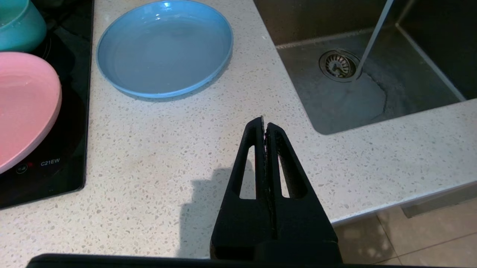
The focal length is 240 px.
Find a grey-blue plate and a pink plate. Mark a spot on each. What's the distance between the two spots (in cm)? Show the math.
Grey-blue plate: at (164, 50), depth ~ 37.5 cm
Pink plate: at (30, 86), depth ~ 32.5 cm
Gap across the image ~ 18.2 cm
Depth gap = 37.5 - 32.5 = 5.0 cm
Total distance = sqrt(gap across the image**2 + depth gap**2) = sqrt(18.2**2 + 5.0**2) = 18.9 cm
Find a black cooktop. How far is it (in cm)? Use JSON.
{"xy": [47, 176], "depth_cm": 28.5}
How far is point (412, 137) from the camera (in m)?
0.309
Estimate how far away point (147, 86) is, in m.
0.340
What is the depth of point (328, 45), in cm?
68.2
